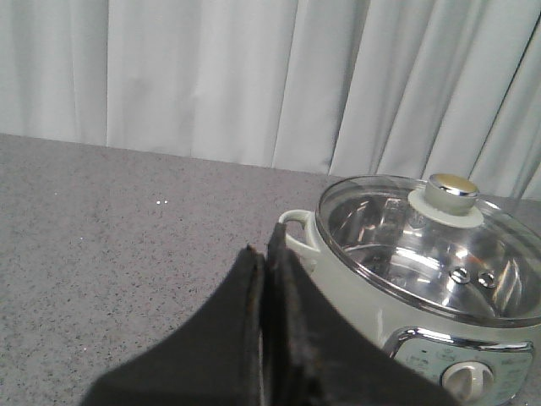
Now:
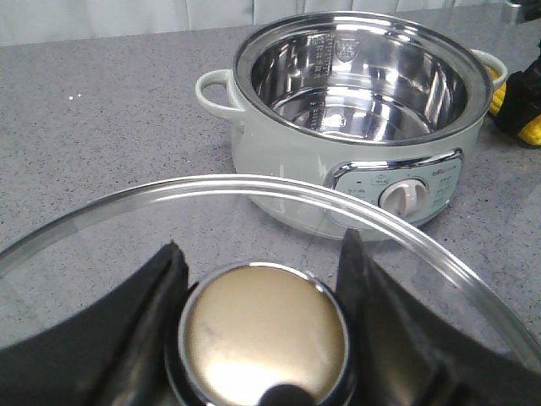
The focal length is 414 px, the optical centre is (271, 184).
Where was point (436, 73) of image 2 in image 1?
[508, 262]
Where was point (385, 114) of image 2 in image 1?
[450, 287]
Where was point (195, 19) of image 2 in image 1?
[279, 160]
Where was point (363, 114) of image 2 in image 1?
[428, 281]
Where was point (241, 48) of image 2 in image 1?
[323, 194]
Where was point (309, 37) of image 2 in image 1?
[388, 199]
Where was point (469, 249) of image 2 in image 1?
out of view
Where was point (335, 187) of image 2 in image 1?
[397, 351]
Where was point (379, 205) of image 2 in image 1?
[440, 381]
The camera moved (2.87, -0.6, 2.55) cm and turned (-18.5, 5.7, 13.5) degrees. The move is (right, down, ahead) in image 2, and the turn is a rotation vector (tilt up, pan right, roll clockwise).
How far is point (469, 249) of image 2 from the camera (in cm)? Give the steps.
In image 1: out of view, so can't triangulate
Depth ≈ 40.4 cm
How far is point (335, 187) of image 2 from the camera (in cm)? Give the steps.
In image 1: (397, 351)
Lens distortion: small
With the camera's turn undone = (397, 351) rotated by (18.5, -5.7, -13.5) degrees = (364, 182)
Parallax in x = 364 - 335 = 29 px
Pixels from centre = 364 - 271 = 93 px
Depth = (focal length * move right - pixels from centre * move ahead) / parallax = (414 * 2.87 - 93 * 2.55) / 29 = (1188.18 - 237.15) / 29 = 951.03 / 29 = 32.8 cm
